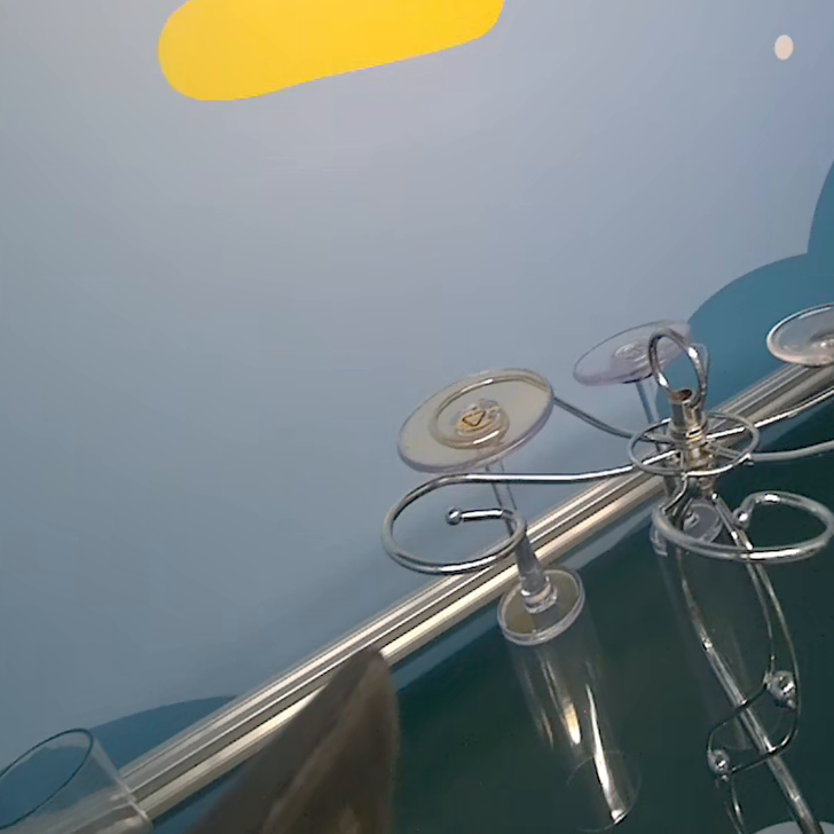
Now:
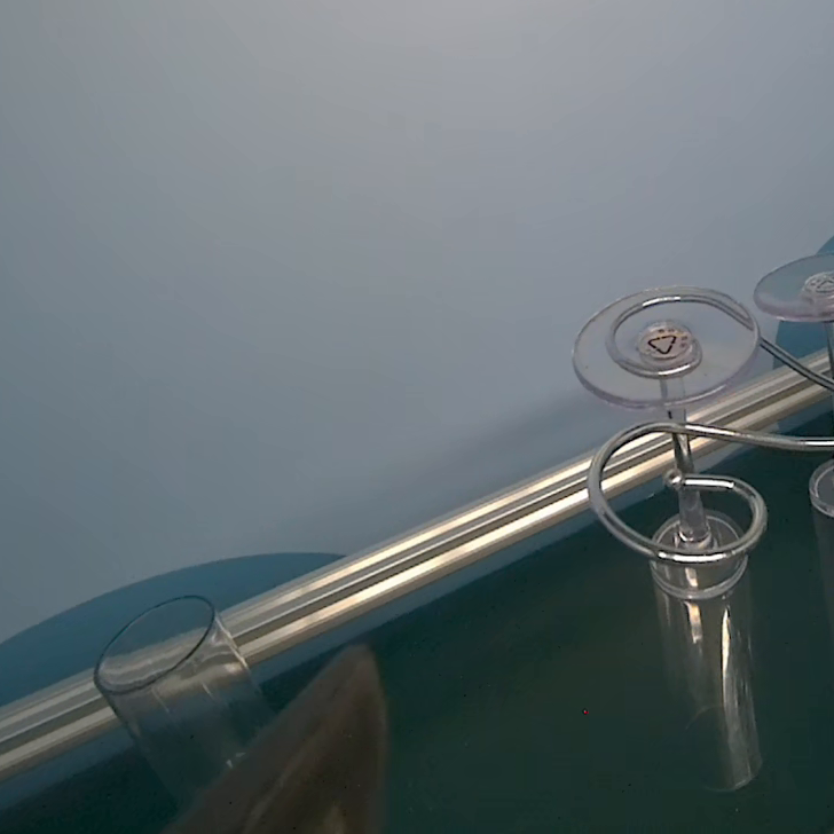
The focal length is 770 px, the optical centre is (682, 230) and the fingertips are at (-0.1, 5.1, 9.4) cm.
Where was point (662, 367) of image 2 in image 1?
[475, 437]
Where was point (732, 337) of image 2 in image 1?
[533, 402]
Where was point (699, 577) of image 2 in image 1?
[540, 623]
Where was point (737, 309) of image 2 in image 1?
[537, 379]
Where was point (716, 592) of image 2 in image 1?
[556, 632]
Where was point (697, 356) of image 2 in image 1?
[504, 423]
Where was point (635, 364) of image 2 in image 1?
[452, 439]
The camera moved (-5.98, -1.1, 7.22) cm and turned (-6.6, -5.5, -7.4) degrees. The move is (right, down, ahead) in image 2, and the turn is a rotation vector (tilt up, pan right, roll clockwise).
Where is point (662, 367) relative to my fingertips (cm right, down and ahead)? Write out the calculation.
Match in image 1: (475, 437)
Lens distortion: small
Corrected for the turn = (475, 437) rotated by (6.6, 5.5, 7.4) degrees = (538, 319)
Shift in x = 538 − 662 = -124 px
Pixels from centre = 538 − 682 = -144 px
Depth = (focal length × move right − pixels from centre × move ahead) / shift = (770 × (-5.98) − (-144) × 7.22) / (-124) = (-4604.6 − (-1039.68)) / (-124) = -3564.92 / (-124) = 28.7 cm
Right of the camera ≈ -0.7 cm
Down from the camera ≈ 4.7 cm
From the fingertips = (right, down, depth) − fingertips = (-0.7, 4.7, 28.7) − (-0.1, 5.1, 9.4) = (-0.6, -0.4, 19.3) cm
Would the fingertips close on that exact spot? no
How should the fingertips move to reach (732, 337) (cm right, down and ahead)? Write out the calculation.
Match in image 1: (533, 402)
Lens distortion: small
Corrected for the turn = (533, 402) rotated by (6.6, 5.5, 7.4) degrees = (596, 294)
Shift in x = 596 − 732 = -136 px
Pixels from centre = 596 − 682 = -86 px
Depth = (focal length × move right − pixels from centre × move ahead) / shift = (770 × (-5.98) − (-86) × 7.22) / (-136) = (-4604.6 − (-620.92)) / (-136) = -3983.68 / (-136) = 29.3 cm
Right of the camera ≈ 1.9 cm
Down from the camera ≈ 3.8 cm
From the fingertips = (right, down, depth) − fingertips = (1.9, 3.8, 29.3) − (-0.1, 5.1, 9.4) = (2.0, -1.3, 19.9) cm
Would the fingertips close on that exact spot? no
